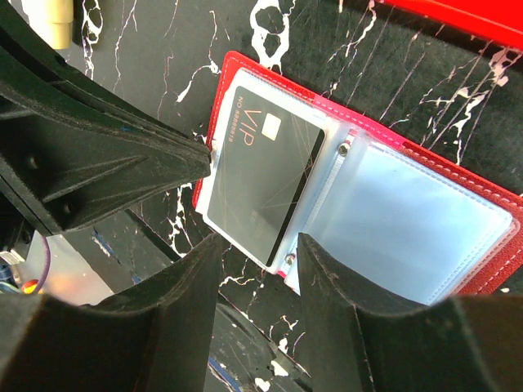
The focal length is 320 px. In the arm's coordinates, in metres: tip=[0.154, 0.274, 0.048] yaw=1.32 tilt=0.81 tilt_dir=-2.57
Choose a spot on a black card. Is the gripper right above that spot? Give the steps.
Black card: pixel (271, 146)
Going straight down, the gripper lands at: (285, 225)
Error right in the picture ≈ -0.008 m
Error up in the picture ≈ 0.040 m
Picture right, in the arm's axes = (cos(yaw), sin(yaw)) = (cos(1.32), sin(1.32)) = (0.248, 0.969)
Picture up, in the arm's axes = (-sin(yaw), cos(yaw)) = (-0.969, 0.248)
Move = error right × picture right + error up × picture up = -0.008 × (0.248, 0.969) + 0.040 × (-0.969, 0.248) = (-0.041, 0.002) m
Target = tip + move = (0.154, 0.274) + (-0.041, 0.002) = (0.113, 0.276) m
Distance to move = √((-0.041)² + 0.002²) = 0.041 m
Lined up (within 0.02 m)? 0.041 ≥ 0.02, so no
